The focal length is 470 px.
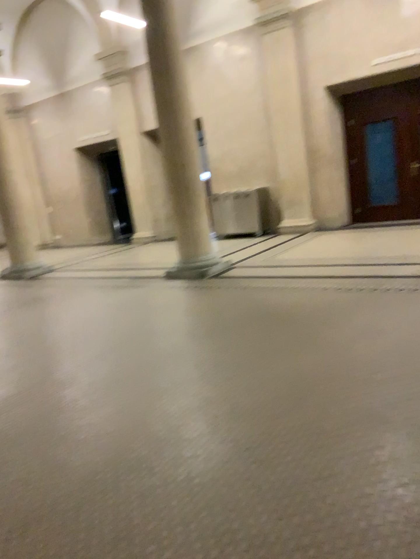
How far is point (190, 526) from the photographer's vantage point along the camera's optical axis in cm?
188

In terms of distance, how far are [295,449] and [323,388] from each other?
0.67m

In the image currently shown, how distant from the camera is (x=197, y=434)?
256 centimetres

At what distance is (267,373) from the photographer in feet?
10.6

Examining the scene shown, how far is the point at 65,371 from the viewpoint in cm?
382

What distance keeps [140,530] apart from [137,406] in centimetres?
115

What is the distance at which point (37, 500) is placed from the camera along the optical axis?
220 centimetres

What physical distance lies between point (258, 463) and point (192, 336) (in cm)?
211

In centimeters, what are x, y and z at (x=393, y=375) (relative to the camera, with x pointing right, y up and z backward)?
(116, -64, -293)

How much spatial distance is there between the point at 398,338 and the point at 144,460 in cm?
214

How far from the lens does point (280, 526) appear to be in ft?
5.94

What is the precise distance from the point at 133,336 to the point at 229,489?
2.60 m

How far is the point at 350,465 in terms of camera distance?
2.12m

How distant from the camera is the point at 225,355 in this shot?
3672 millimetres

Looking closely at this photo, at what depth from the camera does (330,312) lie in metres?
4.36

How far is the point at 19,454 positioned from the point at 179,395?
101cm

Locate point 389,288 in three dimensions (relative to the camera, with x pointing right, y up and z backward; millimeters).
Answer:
(1865, -154, -4820)

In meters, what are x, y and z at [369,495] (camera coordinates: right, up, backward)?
(0.66, -0.91, -1.91)
